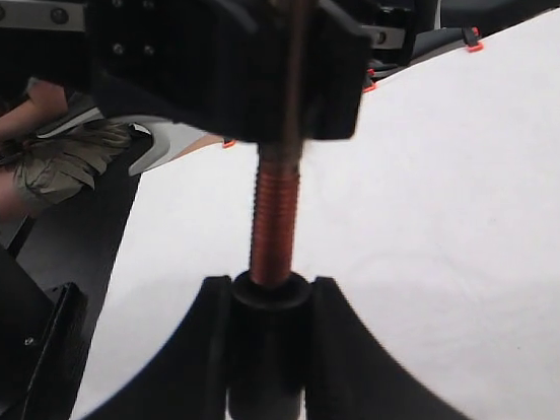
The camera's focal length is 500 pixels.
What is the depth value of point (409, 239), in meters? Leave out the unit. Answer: 0.393
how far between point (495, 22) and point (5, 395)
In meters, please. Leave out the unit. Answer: 1.147
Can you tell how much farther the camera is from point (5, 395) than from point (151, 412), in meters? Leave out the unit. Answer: 0.330
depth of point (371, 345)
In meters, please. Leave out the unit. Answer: 0.091
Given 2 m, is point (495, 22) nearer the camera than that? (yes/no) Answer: Yes.
